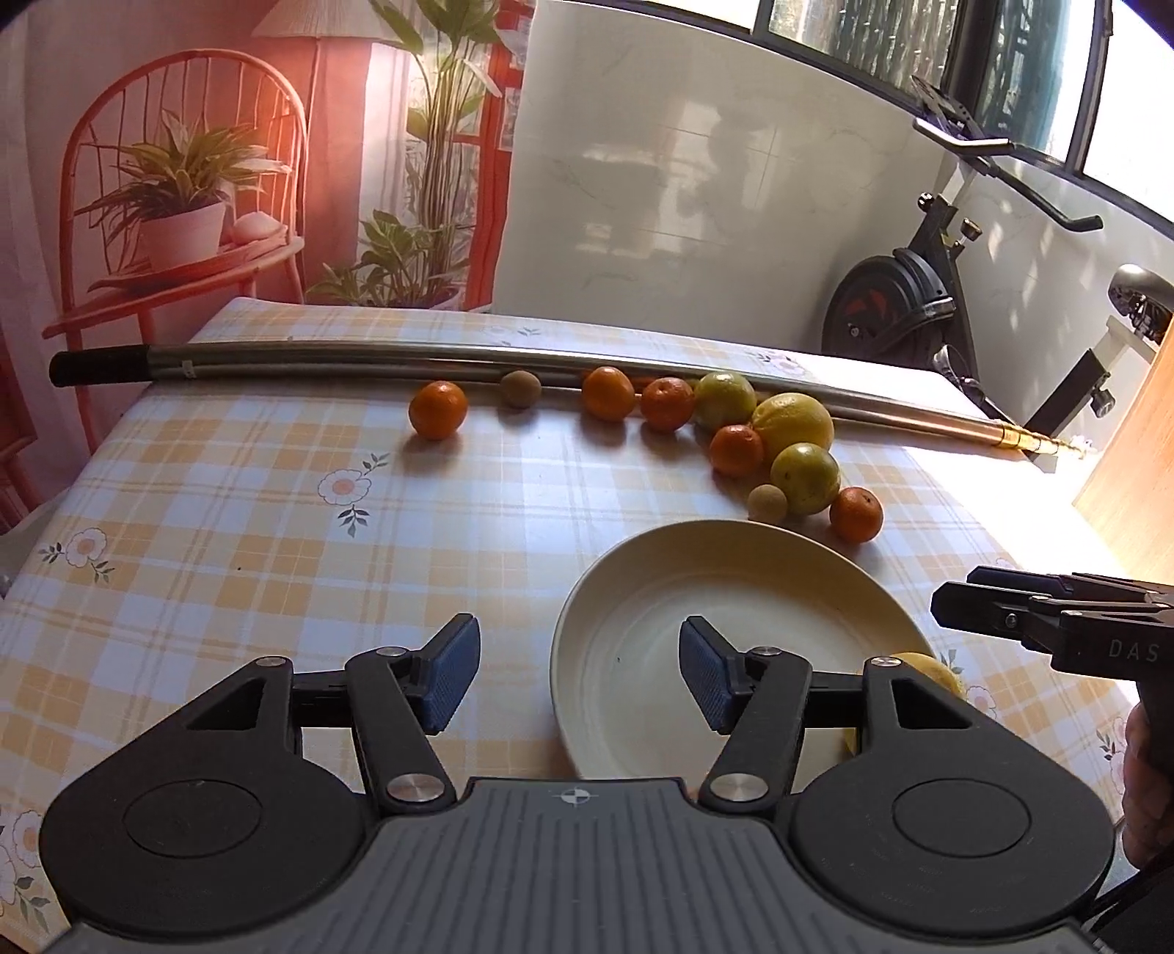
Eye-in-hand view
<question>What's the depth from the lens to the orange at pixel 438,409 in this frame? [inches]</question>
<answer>12.9 in.</answer>
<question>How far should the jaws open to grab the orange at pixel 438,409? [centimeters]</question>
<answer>3.8 cm.</answer>
